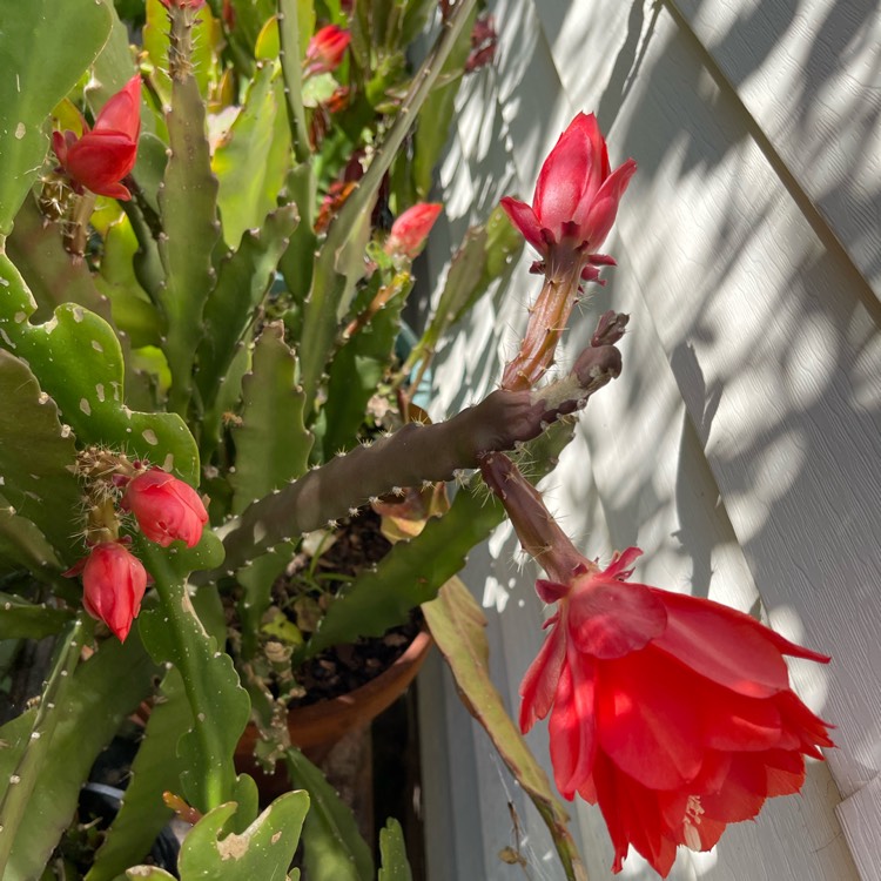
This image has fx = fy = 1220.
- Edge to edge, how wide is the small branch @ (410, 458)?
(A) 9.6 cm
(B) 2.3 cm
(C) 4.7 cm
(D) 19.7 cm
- (B)
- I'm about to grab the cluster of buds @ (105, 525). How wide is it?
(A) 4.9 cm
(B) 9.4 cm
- (A)
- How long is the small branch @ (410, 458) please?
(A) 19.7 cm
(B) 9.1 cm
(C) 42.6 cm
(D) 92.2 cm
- (A)
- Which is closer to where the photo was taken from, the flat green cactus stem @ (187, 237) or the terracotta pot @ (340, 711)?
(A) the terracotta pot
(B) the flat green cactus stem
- (B)
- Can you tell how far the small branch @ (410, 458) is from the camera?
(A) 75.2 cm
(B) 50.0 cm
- (B)
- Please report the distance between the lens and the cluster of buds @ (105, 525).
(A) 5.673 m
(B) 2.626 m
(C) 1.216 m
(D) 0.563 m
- (D)
